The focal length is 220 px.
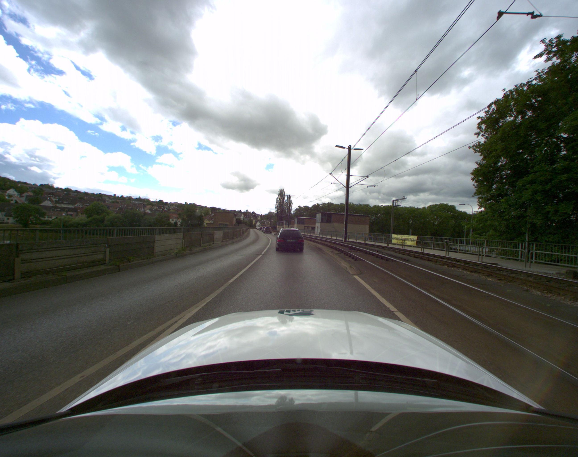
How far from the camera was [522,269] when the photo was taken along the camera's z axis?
966 cm

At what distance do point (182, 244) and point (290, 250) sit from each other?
608cm

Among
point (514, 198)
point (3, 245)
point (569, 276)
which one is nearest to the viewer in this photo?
point (3, 245)

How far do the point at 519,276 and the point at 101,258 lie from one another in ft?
48.9

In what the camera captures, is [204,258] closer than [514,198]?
Yes

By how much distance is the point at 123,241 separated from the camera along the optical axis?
797 cm

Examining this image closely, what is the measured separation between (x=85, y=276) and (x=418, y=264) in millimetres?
11122

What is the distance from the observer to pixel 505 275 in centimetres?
765

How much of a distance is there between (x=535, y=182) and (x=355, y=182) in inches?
475

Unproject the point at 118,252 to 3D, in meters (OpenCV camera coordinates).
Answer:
(-6.31, 0.91, 7.82)

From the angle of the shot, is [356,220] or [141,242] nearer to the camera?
[141,242]

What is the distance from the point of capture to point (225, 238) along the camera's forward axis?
1879cm

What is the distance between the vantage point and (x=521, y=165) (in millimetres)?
14792

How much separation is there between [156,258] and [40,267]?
3426 mm

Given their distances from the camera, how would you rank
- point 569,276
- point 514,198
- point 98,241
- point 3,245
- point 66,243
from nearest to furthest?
point 3,245, point 66,243, point 98,241, point 569,276, point 514,198

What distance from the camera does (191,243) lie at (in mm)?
12482

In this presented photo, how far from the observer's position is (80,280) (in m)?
6.07

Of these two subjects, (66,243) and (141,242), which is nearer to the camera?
(66,243)

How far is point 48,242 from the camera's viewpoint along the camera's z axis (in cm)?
702

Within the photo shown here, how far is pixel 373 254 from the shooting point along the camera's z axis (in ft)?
40.1

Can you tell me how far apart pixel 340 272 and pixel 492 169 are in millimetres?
14097

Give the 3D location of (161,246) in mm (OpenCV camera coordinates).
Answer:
(-6036, 878, 9912)

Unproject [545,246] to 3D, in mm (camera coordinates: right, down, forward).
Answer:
(14493, 1085, 12431)
